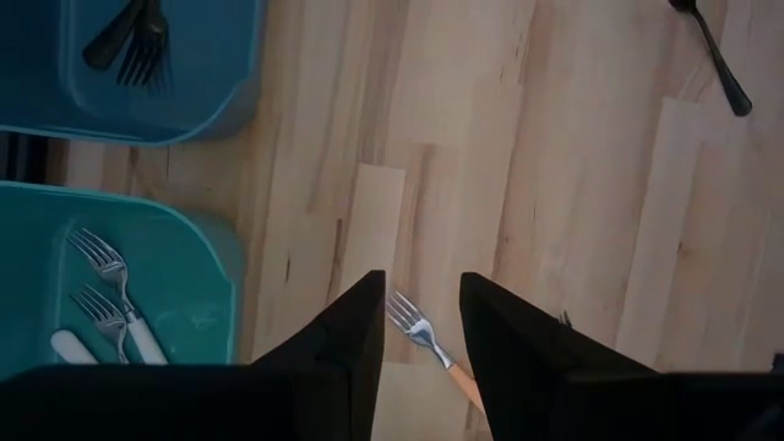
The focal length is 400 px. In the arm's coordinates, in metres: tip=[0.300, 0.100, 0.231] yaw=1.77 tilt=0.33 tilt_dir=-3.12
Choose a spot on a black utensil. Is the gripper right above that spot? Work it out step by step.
Black utensil: at (739, 99)
Where the gripper would land: (390, 239)
Gap right in the image ≈ 0.337 m
Gap up in the image ≈ 0.130 m
Image right, in the arm's axes = (cos(yaw), sin(yaw)) = (cos(1.77), sin(1.77)) = (-0.198, 0.980)
Image up, in the arm's axes = (-sin(yaw), cos(yaw)) = (-0.980, -0.198)
Move = gap right × image right + gap up × image up = 0.337 × (-0.198, 0.980) + 0.130 × (-0.980, -0.198) = (-0.194, 0.305) m
Target = tip + move = (0.300, 0.100) + (-0.194, 0.305) = (0.106, 0.405) m
Distance to move = √((-0.194)² + 0.305²) = 0.361 m
Lined up (within 0.02 m)? 0.361 ≥ 0.02, so no
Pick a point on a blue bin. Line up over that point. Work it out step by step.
Blue bin: at (66, 102)
Where the gripper would land: (390, 239)
Gap right in the image ≈ -0.252 m
Gap up in the image ≈ 0.111 m
Image right, in the arm's axes = (cos(yaw), sin(yaw)) = (cos(1.77), sin(1.77)) = (-0.198, 0.980)
Image up, in the arm's axes = (-sin(yaw), cos(yaw)) = (-0.980, -0.198)
Move = gap right × image right + gap up × image up = -0.252 × (-0.198, 0.980) + 0.111 × (-0.980, -0.198) = (-0.059, -0.269) m
Target = tip + move = (0.300, 0.100) + (-0.059, -0.269) = (0.241, -0.169) m
Distance to move = √((-0.059)² + (-0.269)²) = 0.275 m
Lined up before moving (within 0.02 m)? 0.275 ≥ 0.02, so no
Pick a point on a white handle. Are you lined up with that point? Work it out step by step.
White handle: at (145, 344)
Where the gripper would land: (390, 239)
Gap right in the image ≈ -0.208 m
Gap up in the image ≈ -0.087 m
Image right, in the arm's axes = (cos(yaw), sin(yaw)) = (cos(1.77), sin(1.77)) = (-0.198, 0.980)
Image up, in the arm's axes = (-sin(yaw), cos(yaw)) = (-0.980, -0.198)
Move = gap right × image right + gap up × image up = -0.208 × (-0.198, 0.980) + (-0.087) × (-0.980, -0.198) = (0.126, -0.187) m
Target = tip + move = (0.300, 0.100) + (0.126, -0.187) = (0.426, -0.087) m
Distance to move = √(0.126² + (-0.187)²) = 0.225 m
Lined up (within 0.02 m)? 0.225 ≥ 0.02, so no
